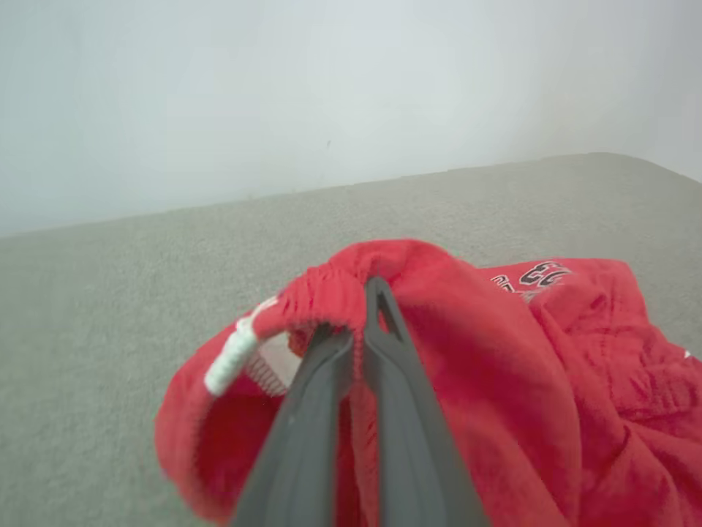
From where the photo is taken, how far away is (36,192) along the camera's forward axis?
40.6 centimetres

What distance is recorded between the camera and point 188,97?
421 millimetres

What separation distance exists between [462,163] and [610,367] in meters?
0.514

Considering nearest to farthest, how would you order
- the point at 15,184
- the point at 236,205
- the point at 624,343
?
the point at 624,343 < the point at 236,205 < the point at 15,184

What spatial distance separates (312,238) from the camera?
0.294m

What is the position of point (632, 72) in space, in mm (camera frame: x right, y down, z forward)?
(551, -375, 679)

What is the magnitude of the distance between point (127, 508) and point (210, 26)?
1.469ft

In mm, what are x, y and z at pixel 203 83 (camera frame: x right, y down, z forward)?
(-171, -210, 419)

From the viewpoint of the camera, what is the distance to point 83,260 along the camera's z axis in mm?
258

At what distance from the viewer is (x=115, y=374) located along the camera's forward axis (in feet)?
0.579

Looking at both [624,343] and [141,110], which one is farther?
[141,110]

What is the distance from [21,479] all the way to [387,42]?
0.543 meters

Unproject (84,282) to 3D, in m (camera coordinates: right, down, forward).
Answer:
(-0.178, 0.013, 0.234)

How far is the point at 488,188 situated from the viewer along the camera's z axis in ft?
1.337

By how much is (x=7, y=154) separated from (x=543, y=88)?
770mm

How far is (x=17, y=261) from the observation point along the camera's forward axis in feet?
0.839

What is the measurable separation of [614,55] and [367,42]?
0.500m

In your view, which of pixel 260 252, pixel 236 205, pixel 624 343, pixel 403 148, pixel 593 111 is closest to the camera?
pixel 624 343

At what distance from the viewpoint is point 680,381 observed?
0.167m

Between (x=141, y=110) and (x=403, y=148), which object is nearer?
(x=141, y=110)

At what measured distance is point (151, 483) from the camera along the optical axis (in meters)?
0.138

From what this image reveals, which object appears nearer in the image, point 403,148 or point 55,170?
point 55,170

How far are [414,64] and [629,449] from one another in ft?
1.688
